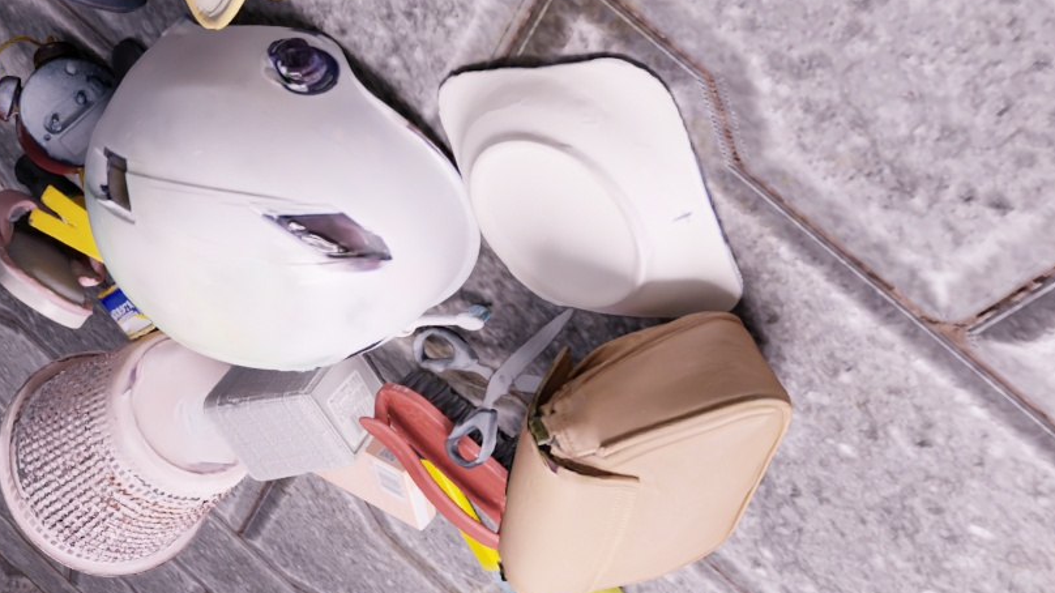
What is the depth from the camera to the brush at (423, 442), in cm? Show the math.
Edges: (361, 418), (500, 539)
True span across the view ≈ 13.6 cm
Span in pixels = sqrt((500 - 361)^2 + (539 - 418)^2) = 184 px
Focal length ≈ 1200 px
Depth = focal length * true span / span in pixels = 1200 * 13.6 / 184 = 88.7 cm
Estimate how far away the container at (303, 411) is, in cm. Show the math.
Edges: (204, 403), (380, 389)
True span across the view ≈ 14.0 cm
Span in pixels = sqrt((380 - 204)^2 + (403 - 389)^2) = 177 px
Depth = focal length * true span / span in pixels = 1200 * 14.0 / 177 = 94.9 cm
